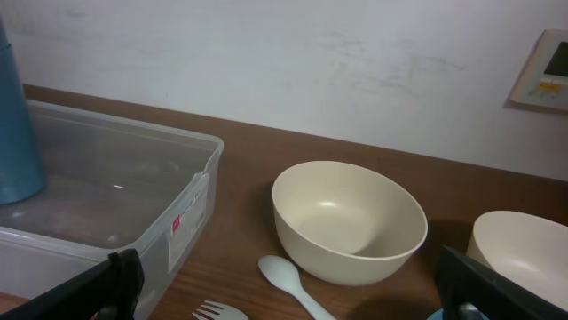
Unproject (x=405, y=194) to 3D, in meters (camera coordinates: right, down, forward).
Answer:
(0.151, 0.043, 0.350)

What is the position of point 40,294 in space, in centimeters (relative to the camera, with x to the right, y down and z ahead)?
(-19.5, 10.9, 23.1)

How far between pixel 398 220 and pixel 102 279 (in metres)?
0.327

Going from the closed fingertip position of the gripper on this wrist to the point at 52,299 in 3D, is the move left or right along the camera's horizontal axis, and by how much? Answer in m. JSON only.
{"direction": "left", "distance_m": 0.050}

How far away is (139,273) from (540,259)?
438 millimetres

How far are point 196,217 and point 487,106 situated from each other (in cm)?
58.1

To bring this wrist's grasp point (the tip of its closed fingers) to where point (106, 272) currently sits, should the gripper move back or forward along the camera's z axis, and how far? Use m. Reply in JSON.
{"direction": "back", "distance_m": 0.017}

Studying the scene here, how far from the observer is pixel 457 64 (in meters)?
0.533

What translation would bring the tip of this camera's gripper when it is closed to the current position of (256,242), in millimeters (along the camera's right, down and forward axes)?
(-28, 62, 241)

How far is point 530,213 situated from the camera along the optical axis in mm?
479

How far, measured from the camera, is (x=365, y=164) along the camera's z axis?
0.552 meters

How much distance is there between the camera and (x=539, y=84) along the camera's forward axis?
0.523m

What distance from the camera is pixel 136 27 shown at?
58.9 cm

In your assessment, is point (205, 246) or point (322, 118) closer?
point (205, 246)

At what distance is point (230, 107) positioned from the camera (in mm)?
639

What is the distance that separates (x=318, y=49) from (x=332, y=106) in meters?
0.118

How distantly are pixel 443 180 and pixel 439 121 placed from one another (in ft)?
0.417

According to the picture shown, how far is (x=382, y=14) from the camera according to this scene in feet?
1.687

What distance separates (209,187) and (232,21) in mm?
386

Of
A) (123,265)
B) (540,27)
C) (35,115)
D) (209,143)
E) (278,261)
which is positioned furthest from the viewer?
(540,27)

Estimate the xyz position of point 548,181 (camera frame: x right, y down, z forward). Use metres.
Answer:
(0.551, 0.047, 0.588)

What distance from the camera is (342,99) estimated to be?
59.5 cm

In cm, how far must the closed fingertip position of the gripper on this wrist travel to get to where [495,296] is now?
5.8

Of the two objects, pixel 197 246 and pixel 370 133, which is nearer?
pixel 197 246

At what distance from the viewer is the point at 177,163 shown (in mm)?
351

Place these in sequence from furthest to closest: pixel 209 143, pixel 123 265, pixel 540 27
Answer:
pixel 540 27
pixel 209 143
pixel 123 265

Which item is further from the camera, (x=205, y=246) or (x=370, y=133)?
(x=370, y=133)
